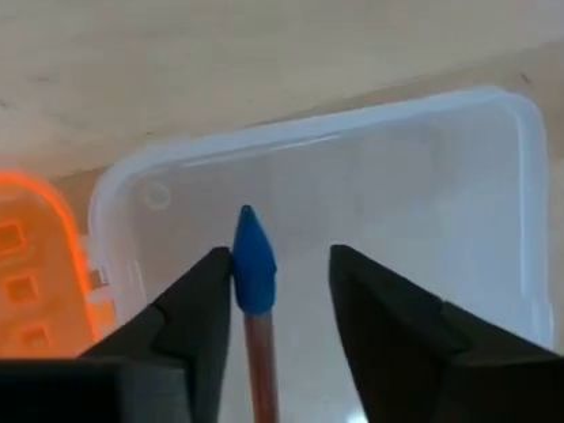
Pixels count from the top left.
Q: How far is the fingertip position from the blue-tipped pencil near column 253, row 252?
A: 13 millimetres
